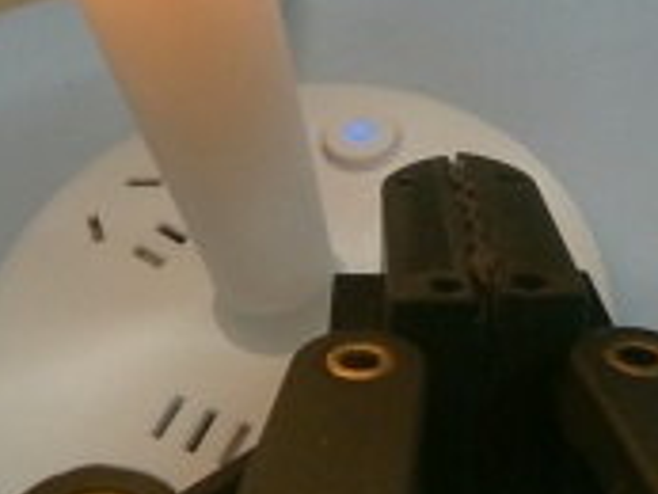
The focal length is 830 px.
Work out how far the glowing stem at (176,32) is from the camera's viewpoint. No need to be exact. 9 centimeters.
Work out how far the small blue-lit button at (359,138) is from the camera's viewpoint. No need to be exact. 17 centimeters.
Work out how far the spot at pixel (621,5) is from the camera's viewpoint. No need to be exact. 23 centimeters.
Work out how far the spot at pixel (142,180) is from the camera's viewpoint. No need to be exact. 17 centimeters.
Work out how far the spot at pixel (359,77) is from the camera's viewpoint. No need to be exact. 23 centimeters.
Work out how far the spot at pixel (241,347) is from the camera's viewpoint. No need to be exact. 14 centimeters.
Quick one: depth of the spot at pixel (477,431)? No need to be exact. 8 centimeters.
